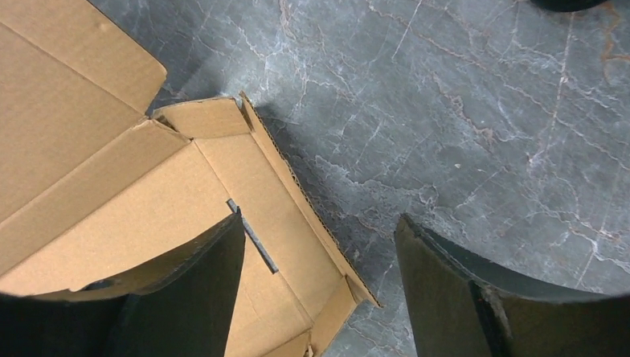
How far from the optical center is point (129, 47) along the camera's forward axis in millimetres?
143

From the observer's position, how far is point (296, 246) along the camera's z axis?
19.9cm

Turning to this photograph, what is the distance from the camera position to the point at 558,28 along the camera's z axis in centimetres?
17.3

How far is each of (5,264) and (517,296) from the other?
0.277 meters

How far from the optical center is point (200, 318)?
0.095m

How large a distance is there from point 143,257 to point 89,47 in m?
0.123

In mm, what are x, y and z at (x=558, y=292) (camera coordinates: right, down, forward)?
(48, 22, 66)

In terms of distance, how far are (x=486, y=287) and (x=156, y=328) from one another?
6.8cm

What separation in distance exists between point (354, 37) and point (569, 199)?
144mm

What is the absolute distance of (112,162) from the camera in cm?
18.8

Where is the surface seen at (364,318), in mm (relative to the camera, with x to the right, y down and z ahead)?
(29, 81, 201)

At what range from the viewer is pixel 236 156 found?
198 millimetres

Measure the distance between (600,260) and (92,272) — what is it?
0.294 metres

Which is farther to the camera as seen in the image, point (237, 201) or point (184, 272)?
point (237, 201)

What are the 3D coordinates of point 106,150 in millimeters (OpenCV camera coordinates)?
(-108, -14, 181)

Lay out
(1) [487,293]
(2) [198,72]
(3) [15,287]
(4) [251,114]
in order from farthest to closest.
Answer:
(3) [15,287] > (2) [198,72] > (4) [251,114] > (1) [487,293]

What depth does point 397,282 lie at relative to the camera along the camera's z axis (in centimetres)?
19.6

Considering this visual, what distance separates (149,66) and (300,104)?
0.248ft

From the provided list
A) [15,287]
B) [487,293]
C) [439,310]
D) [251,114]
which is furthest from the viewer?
[15,287]

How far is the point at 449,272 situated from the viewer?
0.277 feet

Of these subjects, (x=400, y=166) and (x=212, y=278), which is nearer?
(x=212, y=278)

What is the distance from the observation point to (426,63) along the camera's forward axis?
18.2 cm

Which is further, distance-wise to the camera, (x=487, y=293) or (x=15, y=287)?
(x=15, y=287)
